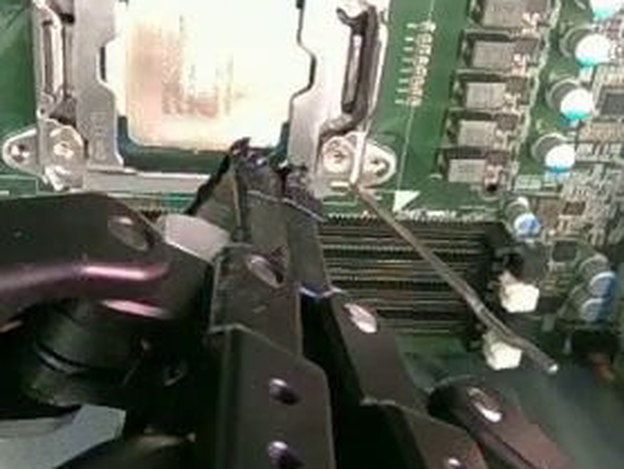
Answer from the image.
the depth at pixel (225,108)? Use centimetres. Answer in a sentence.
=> Pixel (225,108) sits 21.8 cm from the camera.
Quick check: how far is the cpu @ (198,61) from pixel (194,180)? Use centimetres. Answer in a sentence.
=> From the cpu @ (198,61) to pixel (194,180) it is 3.5 cm.
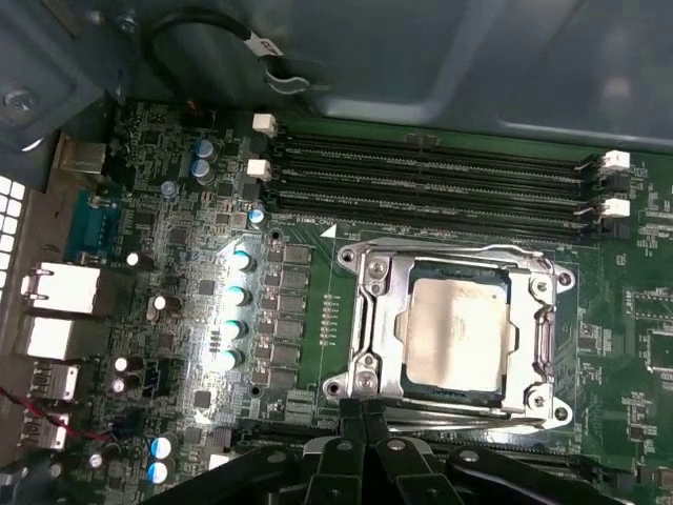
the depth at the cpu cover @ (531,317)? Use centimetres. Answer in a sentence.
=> The cpu cover @ (531,317) sits 17.1 cm from the camera.
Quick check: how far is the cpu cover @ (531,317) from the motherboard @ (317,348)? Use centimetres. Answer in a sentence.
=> From the cpu cover @ (531,317) to the motherboard @ (317,348) it is 8.9 cm.
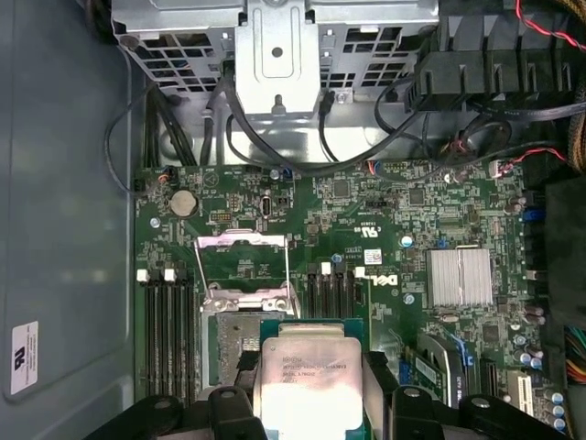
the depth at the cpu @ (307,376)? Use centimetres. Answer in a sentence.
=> The cpu @ (307,376) sits 15.2 cm from the camera.
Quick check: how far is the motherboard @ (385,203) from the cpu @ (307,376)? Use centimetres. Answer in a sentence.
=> From the motherboard @ (385,203) to the cpu @ (307,376) it is 16.1 cm.
